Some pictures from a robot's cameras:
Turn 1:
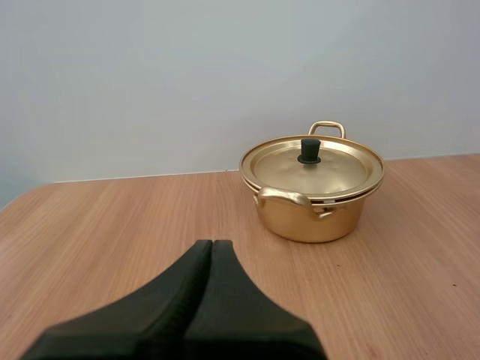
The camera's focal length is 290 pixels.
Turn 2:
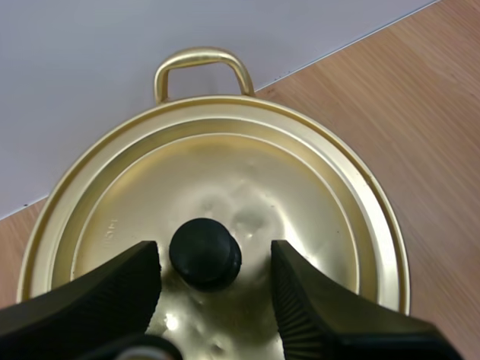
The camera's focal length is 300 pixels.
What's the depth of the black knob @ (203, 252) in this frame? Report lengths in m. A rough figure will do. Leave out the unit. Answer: 0.12
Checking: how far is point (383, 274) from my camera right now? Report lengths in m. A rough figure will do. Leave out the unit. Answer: 0.13
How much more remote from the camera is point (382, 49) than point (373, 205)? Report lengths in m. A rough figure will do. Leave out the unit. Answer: 0.12
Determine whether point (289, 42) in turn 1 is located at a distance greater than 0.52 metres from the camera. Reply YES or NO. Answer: NO
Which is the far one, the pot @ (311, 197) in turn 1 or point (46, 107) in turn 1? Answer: point (46, 107) in turn 1
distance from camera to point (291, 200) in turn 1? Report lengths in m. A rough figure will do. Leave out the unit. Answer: 0.28
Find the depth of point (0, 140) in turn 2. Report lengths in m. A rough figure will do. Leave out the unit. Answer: 0.23
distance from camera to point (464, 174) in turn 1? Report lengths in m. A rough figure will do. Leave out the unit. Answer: 0.46
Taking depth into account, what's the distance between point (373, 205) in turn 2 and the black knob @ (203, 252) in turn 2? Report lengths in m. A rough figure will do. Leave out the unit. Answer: 0.08
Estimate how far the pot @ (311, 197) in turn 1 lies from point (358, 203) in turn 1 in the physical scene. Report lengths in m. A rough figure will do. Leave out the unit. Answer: 0.06
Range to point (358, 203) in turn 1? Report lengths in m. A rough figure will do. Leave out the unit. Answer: 0.32
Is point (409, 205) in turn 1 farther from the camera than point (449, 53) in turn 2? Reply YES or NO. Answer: YES
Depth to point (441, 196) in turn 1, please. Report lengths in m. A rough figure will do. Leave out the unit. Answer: 0.41
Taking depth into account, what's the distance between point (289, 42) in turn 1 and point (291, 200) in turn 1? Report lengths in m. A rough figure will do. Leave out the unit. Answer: 0.25
